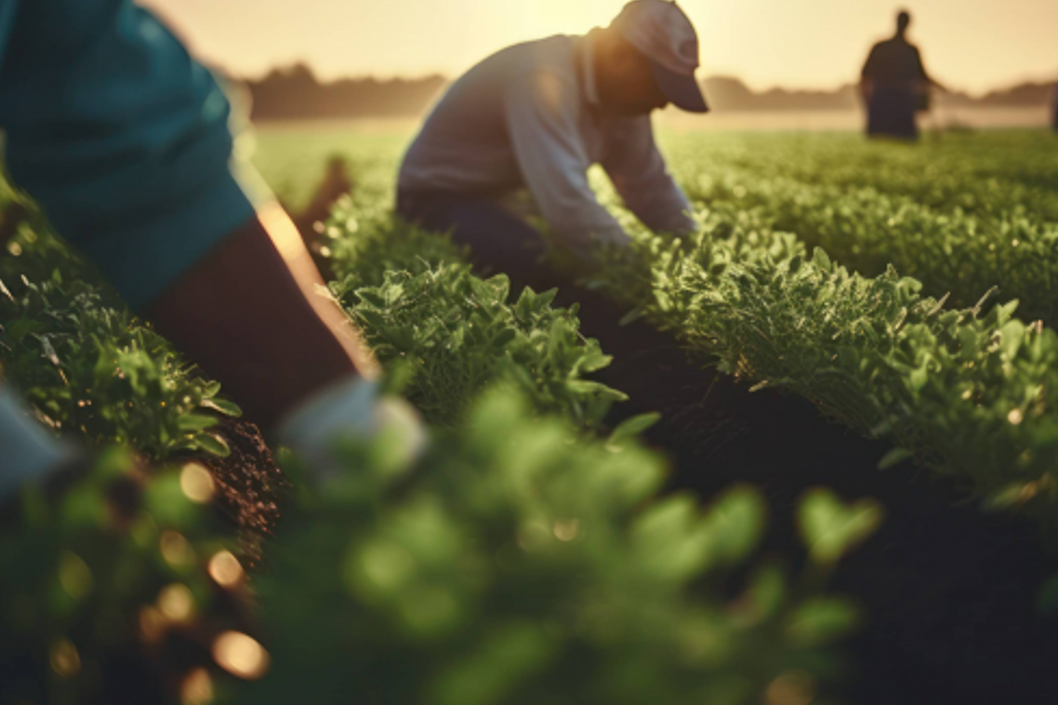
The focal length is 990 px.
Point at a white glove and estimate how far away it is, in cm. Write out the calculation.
Pixel: (349, 422)
Edge pixels: (278, 429), (416, 416)
Size in the image = √((416 - 278)² + (429 - 416)²) = 139 px
Physical size ≈ 10.9 cm
Distance from the camera = focal length × physical size / size in the image = 990 × 10.9 / 139 = 77.6 cm
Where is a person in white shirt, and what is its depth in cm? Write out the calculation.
Pixel: (557, 141)
Edge pixels: (425, 228), (697, 46)
Size in the image = √((697 - 425)² + (228 - 46)²) = 327 px
Physical size ≈ 77.4 cm
Distance from the camera = focal length × physical size / size in the image = 990 × 77.4 / 327 = 234.3 cm
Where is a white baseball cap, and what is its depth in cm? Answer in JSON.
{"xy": [665, 48], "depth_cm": 208.3}
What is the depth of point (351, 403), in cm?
77.8
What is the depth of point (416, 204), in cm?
267.8
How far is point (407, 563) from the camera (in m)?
0.632
